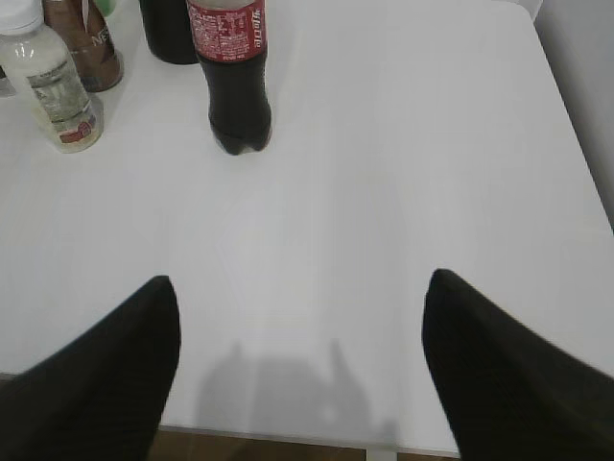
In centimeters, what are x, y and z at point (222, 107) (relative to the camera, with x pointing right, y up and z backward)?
(-7.6, 9.2, -40.9)

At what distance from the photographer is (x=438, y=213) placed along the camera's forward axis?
422 mm

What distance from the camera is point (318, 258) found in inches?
15.55

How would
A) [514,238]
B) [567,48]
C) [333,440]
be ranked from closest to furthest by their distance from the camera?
[333,440] → [514,238] → [567,48]

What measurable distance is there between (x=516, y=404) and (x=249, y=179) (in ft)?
1.253

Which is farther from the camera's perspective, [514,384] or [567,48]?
[567,48]

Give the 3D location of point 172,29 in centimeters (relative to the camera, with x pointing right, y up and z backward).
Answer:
(-14.4, 19.2, -49.7)

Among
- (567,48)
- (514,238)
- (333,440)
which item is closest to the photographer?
(333,440)

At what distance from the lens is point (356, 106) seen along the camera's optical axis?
498 millimetres

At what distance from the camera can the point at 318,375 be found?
34.2 centimetres

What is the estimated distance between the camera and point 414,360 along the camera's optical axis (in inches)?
13.72

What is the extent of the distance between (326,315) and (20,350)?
8.94 inches

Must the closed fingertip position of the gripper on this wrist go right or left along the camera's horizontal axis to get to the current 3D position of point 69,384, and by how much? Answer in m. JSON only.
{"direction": "left", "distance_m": 0.036}

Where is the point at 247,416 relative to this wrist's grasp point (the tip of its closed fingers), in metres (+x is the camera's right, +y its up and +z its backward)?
(-0.042, -0.114, -0.204)

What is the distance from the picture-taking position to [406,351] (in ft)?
1.156

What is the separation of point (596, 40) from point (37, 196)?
22.82 inches

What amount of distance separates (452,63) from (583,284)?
281 mm

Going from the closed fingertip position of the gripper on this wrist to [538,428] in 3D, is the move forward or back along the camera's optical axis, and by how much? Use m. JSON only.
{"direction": "back", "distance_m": 0.052}

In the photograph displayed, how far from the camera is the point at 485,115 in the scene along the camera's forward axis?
49.3cm

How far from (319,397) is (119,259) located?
0.197 metres

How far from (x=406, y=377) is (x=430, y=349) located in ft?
0.799

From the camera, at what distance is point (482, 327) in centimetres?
9.0

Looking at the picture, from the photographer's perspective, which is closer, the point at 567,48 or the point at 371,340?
the point at 371,340

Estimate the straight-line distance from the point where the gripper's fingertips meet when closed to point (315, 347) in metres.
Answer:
0.244

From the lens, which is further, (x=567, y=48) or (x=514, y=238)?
(x=567, y=48)

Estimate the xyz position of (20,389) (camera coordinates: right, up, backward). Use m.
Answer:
(-0.044, -0.027, -0.072)

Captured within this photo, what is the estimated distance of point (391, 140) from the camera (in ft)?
1.547
